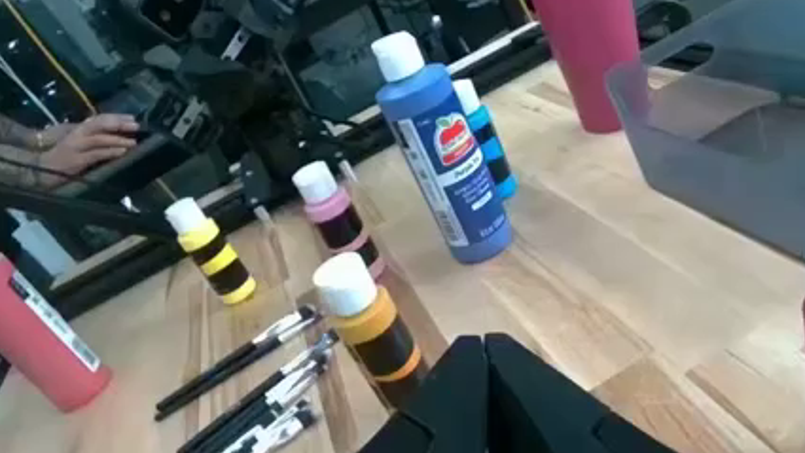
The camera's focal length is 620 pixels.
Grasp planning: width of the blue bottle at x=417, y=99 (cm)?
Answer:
4.6
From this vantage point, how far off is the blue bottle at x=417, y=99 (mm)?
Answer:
384
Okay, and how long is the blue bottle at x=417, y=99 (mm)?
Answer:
167
